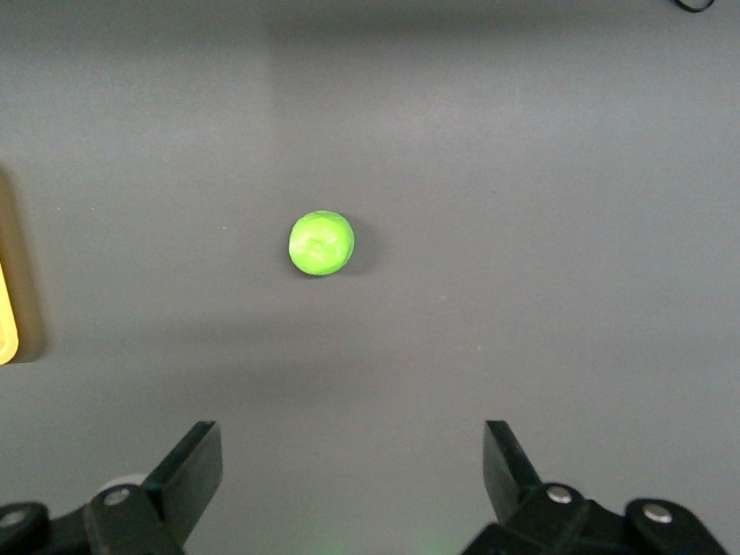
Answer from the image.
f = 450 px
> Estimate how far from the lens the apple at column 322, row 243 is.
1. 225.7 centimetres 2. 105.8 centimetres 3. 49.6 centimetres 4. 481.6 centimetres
3
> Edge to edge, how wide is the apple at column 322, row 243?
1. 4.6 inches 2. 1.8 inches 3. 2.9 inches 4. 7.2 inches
3
